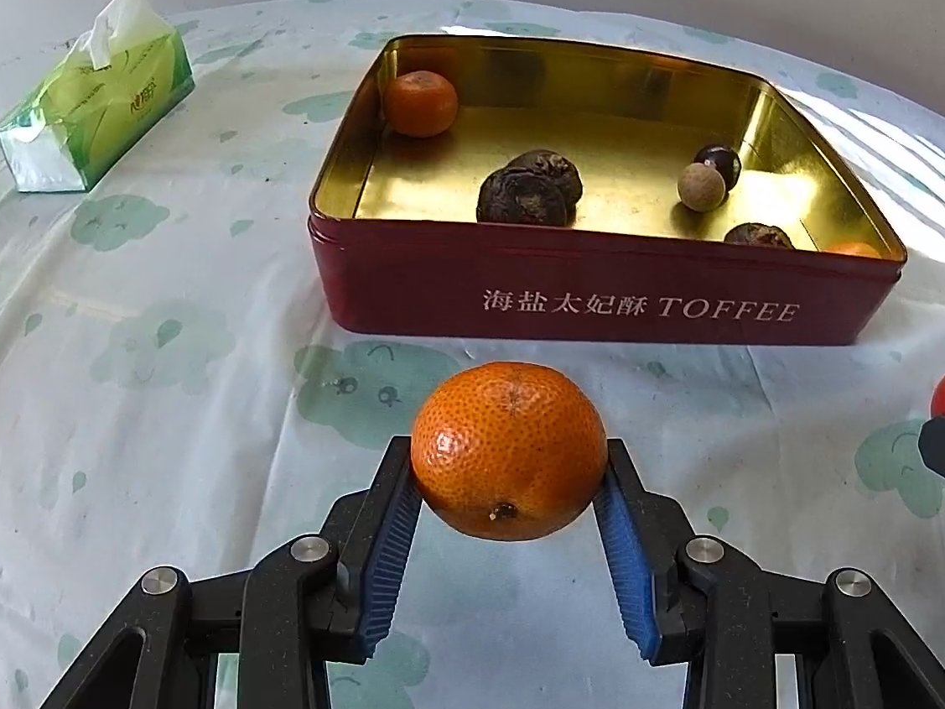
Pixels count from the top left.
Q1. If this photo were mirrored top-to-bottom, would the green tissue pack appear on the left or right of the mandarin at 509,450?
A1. left

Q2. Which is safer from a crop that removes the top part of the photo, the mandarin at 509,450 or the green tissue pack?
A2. the mandarin

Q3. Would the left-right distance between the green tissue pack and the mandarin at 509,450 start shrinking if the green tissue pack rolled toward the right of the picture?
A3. yes

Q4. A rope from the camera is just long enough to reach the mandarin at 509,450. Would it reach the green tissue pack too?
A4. no

